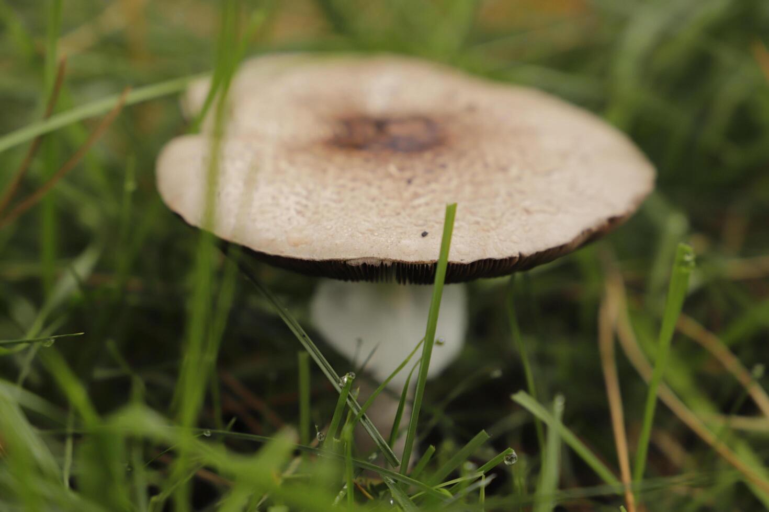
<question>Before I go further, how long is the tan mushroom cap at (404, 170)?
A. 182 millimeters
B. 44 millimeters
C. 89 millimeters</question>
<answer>C.</answer>
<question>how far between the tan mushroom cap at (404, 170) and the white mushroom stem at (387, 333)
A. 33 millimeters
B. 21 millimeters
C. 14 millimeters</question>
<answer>A.</answer>
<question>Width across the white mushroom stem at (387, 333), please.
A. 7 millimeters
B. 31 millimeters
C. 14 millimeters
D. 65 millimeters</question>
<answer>B.</answer>
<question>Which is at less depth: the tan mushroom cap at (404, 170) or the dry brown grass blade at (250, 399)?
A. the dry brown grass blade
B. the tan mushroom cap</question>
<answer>B.</answer>
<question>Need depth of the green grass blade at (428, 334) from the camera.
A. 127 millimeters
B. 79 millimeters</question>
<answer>A.</answer>
